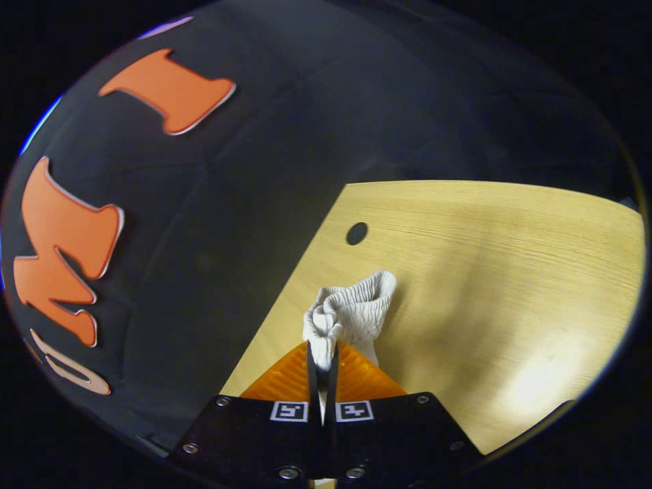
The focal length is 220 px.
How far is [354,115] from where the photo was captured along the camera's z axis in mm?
538

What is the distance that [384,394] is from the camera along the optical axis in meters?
0.073

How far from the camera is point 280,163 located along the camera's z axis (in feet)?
1.620

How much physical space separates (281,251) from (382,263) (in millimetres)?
300

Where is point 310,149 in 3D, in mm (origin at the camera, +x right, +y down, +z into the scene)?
(-40, -288, 529)

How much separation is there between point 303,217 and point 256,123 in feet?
0.999

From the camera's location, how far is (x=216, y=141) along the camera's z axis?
0.385 meters

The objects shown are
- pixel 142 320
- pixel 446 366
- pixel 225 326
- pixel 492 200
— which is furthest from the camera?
pixel 225 326

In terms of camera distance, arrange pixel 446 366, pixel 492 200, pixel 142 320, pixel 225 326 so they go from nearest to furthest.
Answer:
pixel 446 366
pixel 492 200
pixel 142 320
pixel 225 326

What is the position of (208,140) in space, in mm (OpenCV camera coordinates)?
(-250, -259, 373)

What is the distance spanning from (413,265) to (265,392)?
0.285 meters

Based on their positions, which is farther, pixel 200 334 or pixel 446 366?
pixel 200 334

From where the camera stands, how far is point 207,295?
1.534 feet

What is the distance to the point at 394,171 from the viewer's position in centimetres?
66.4

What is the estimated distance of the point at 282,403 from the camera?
0.062m

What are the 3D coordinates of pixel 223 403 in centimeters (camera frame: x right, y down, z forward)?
(-3.9, 6.9, 5.6)

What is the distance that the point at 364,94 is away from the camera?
0.485 metres

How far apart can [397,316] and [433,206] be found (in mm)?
215

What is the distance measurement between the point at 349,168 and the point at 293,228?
26.8cm

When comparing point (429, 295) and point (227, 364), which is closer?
point (429, 295)

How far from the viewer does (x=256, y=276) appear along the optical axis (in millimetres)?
539

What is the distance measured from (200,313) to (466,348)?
22.07 inches
